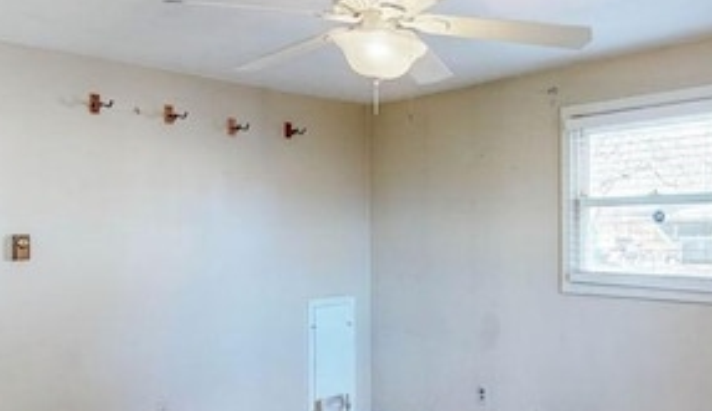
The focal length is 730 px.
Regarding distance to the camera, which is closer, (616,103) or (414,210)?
(616,103)

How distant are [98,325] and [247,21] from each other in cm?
185

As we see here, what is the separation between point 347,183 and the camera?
5.31 meters

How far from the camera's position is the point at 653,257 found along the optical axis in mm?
3816

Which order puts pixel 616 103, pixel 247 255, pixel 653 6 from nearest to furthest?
pixel 653 6
pixel 616 103
pixel 247 255

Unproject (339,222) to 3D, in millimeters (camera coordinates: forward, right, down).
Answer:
(5246, -110, 142)

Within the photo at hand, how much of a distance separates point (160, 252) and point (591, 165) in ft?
8.26

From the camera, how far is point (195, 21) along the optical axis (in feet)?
11.1

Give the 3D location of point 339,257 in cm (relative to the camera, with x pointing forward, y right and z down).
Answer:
(523, -11, 39)

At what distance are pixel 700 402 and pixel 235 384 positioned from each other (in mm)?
2729

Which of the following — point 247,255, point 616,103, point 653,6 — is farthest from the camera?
point 247,255

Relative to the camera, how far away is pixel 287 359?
4.87 m

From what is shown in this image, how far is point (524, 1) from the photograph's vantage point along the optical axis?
3.09 meters

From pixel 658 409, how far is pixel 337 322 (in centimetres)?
229

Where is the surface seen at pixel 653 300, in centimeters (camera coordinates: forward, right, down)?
(376, 158, 51)

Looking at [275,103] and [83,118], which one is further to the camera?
[275,103]

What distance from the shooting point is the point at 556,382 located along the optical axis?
4.19 m

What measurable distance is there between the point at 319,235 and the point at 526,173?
1.52 meters

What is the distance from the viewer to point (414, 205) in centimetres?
511

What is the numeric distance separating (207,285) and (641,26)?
2787 mm

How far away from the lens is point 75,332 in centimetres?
390

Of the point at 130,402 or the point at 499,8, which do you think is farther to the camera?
the point at 130,402

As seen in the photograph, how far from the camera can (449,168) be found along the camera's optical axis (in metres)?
4.87
